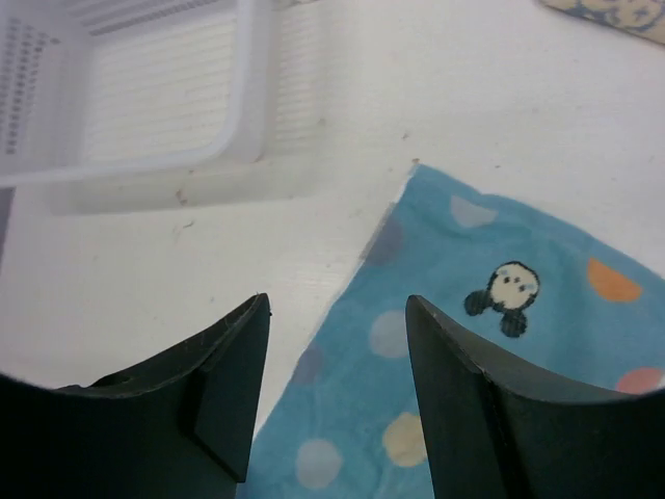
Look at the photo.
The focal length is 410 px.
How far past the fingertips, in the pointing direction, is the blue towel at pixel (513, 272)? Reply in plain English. The approach depth from the fingertips to the blue towel at pixel (513, 272) is about 120 millimetres.
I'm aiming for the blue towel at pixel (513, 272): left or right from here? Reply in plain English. To bring the tool in line with the blue towel at pixel (513, 272), nudge it right.
